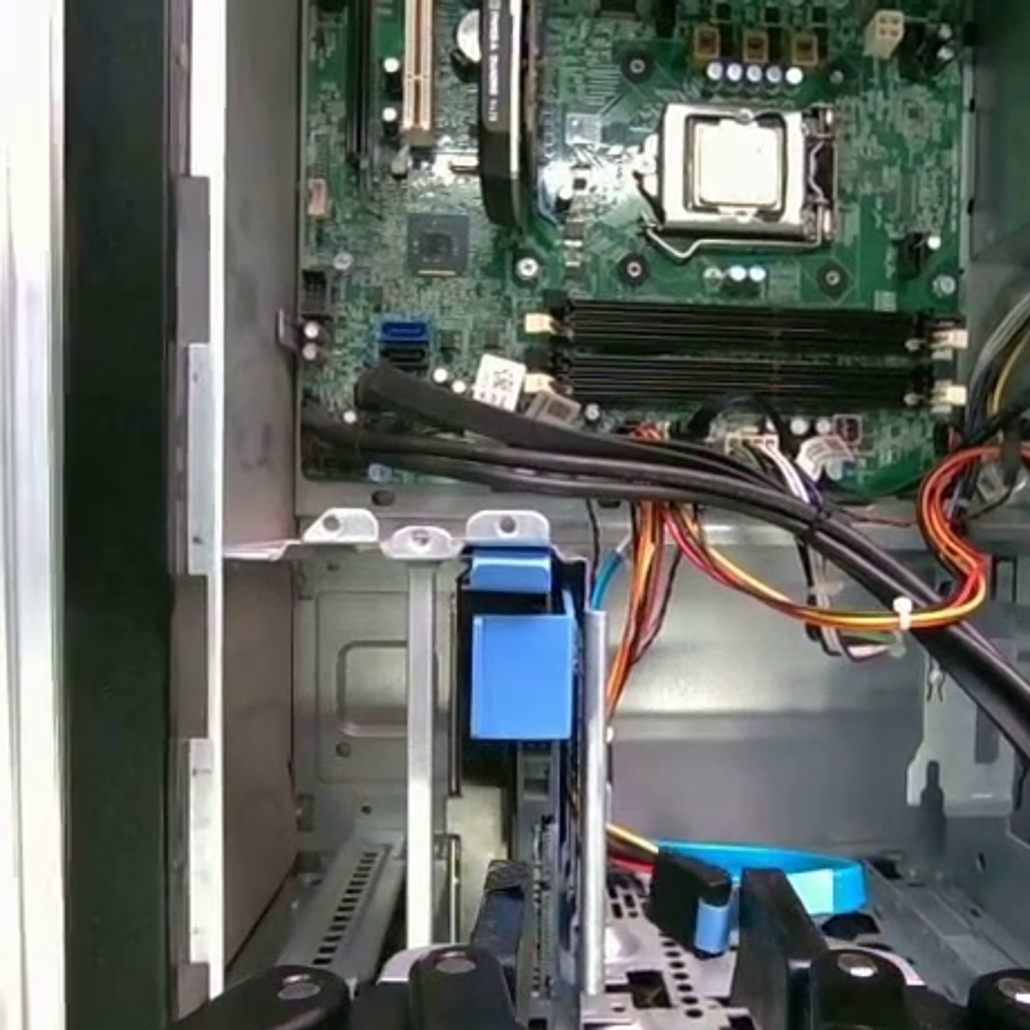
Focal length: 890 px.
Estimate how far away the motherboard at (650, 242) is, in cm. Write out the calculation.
True size: about 24.6 cm
Edges: (300, 239), (958, 246)
Size in the image = sqrt((958 - 300)^2 + (246 - 239)^2) = 658 px
Depth = focal length * true size / size in the image = 890 * 24.6 / 658 = 33.3 cm
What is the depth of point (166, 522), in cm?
16.4
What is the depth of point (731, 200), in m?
0.32
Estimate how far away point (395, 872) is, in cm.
29.9
